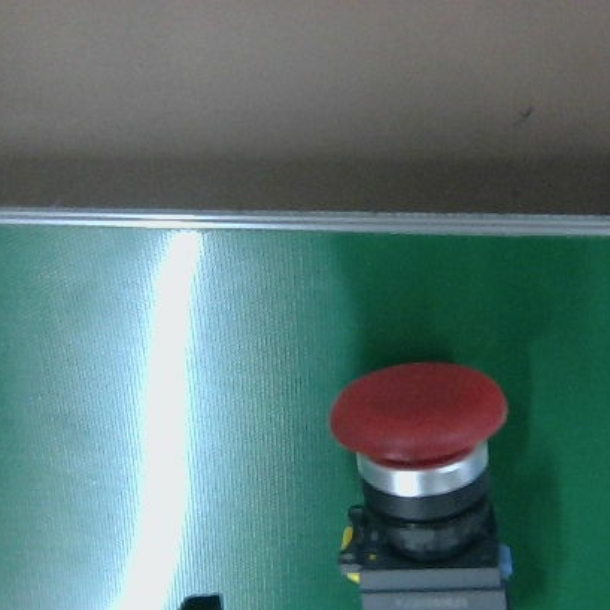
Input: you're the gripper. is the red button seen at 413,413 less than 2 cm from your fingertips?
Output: No
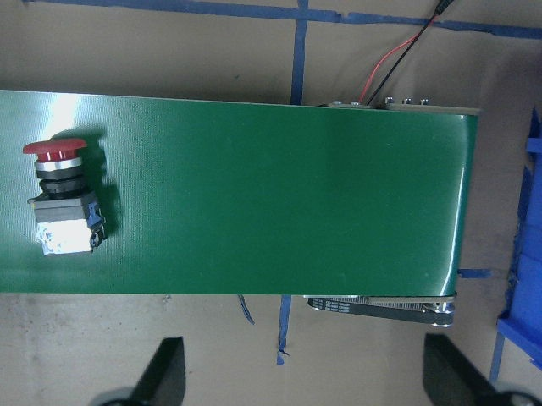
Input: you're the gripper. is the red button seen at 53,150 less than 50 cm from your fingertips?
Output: Yes
